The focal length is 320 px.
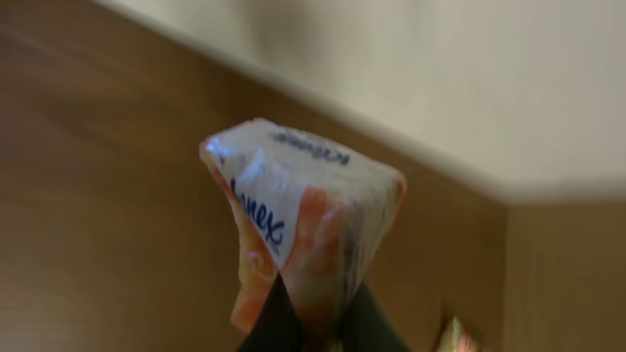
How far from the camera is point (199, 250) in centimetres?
29.8

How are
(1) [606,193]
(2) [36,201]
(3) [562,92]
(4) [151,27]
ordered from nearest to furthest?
(2) [36,201] → (4) [151,27] → (3) [562,92] → (1) [606,193]

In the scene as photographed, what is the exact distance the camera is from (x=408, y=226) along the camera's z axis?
1.503 feet

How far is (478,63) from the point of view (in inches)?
12.76

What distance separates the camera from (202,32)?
0.303 meters

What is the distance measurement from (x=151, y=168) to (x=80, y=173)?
0.171 ft

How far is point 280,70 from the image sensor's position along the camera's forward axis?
13.65 inches

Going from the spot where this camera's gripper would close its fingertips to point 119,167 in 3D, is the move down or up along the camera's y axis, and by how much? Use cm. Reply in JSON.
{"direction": "up", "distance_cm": 4.1}

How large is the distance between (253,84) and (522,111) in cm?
32.5

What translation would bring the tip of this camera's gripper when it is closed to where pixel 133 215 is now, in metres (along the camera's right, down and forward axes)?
(-0.151, 0.000, 0.176)

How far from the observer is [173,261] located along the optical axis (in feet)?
0.933

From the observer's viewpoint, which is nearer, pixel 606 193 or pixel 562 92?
pixel 562 92

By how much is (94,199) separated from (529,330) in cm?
66.5

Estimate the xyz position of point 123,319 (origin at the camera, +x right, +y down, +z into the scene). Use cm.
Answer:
(-15.3, 11.9, 25.9)

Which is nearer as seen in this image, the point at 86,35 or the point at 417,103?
the point at 86,35

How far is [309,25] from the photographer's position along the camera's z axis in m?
0.297

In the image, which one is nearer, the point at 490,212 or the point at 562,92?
the point at 562,92

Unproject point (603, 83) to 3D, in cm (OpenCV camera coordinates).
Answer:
(31.5, -9.8, 33.8)

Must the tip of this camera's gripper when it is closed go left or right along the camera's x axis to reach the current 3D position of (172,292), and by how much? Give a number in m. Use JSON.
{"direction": "left", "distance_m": 0.122}

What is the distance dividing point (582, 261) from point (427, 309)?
0.293 meters

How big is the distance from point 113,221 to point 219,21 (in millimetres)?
201

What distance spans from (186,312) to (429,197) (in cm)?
37.4

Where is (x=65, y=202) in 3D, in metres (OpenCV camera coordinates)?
(-0.192, 0.022, 0.246)

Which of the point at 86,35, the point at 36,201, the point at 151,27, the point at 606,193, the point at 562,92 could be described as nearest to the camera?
the point at 36,201

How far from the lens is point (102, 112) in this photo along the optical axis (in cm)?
26.7

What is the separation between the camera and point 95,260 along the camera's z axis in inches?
9.95

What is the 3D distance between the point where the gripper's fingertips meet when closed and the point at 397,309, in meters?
0.383
